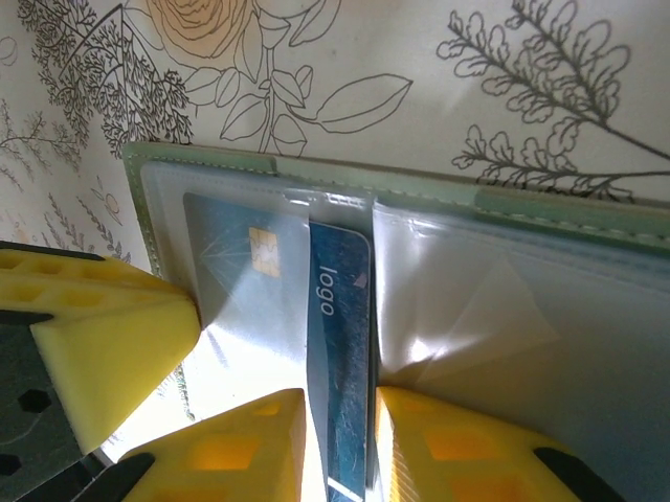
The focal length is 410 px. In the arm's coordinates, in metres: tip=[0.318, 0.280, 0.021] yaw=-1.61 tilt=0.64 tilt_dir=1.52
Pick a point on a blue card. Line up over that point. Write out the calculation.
Blue card: at (337, 314)
Spot straight below the gripper: (352, 396)
Offset right in the image ≈ -0.004 m
Offset up in the image ≈ 0.021 m
Image right, in the arm's axes = (cos(yaw), sin(yaw)) = (cos(-1.61), sin(-1.61)) = (-0.039, -0.999)
Image up, in the arm's axes = (-sin(yaw), cos(yaw)) = (0.999, -0.039)
Move = offset right × image right + offset up × image up = -0.004 × (-0.039, -0.999) + 0.021 × (0.999, -0.039) = (0.021, 0.003) m
Target = tip + move = (0.318, 0.280) + (0.021, 0.003) = (0.339, 0.283) m
Distance to move = √(0.021² + 0.003²) = 0.021 m
Lined up already (within 0.02 m)? 0.021 ≥ 0.02, so no
